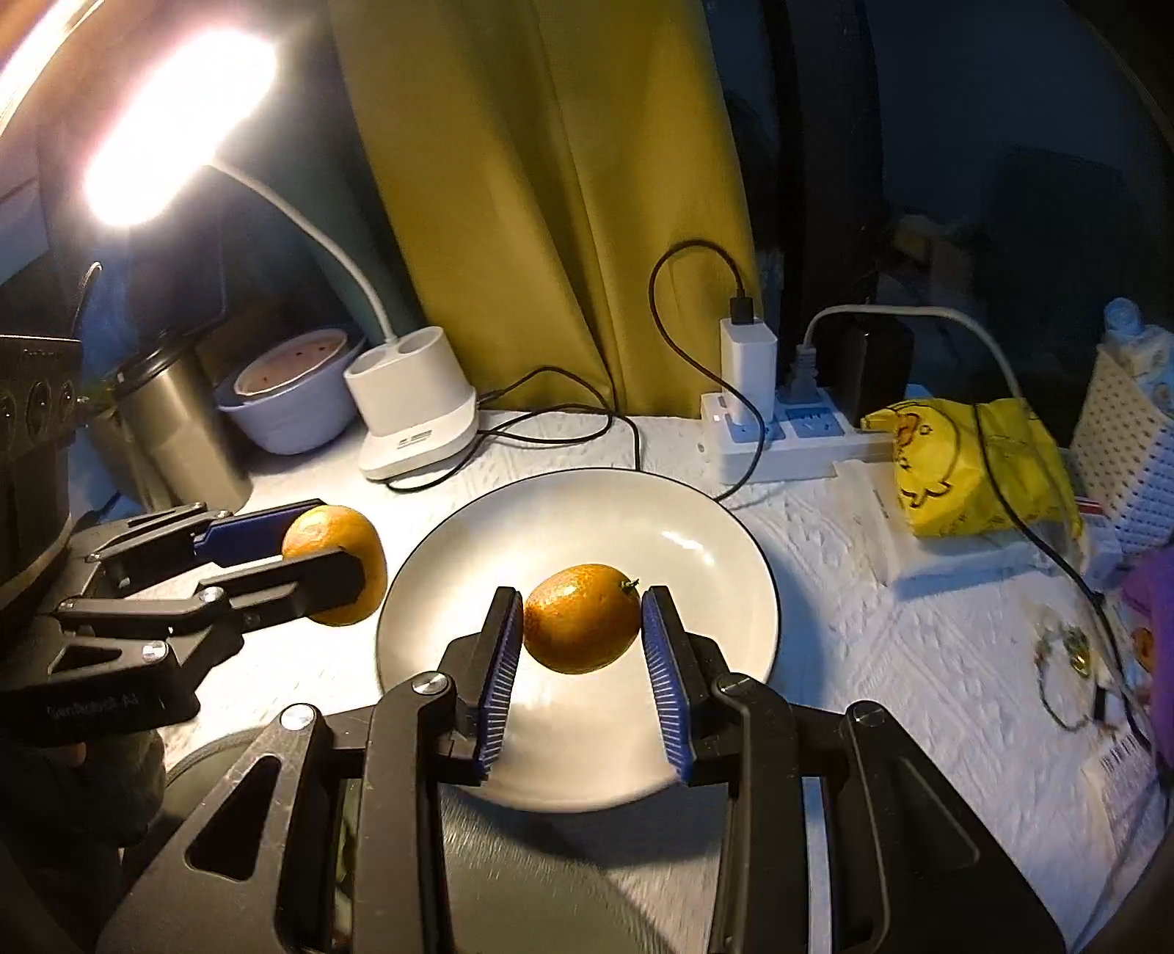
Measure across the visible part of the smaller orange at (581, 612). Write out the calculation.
True span ≈ 3.1 cm
Edge pixels: (579, 564), (585, 674)
Span in the image = √((585 − 579)² + (674 − 564)²) = 110 px
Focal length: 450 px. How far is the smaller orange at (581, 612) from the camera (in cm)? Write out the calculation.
Depth = focal length × true span / span in the image = 450 × 3.1 / 110 = 12.7 cm
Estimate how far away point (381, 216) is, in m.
0.291
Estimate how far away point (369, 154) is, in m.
0.239
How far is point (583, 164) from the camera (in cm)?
22.3
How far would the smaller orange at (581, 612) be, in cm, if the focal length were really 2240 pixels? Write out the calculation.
Depth = focal length × true span / span in the image = 2240 × 3.1 / 110 = 63.1 cm
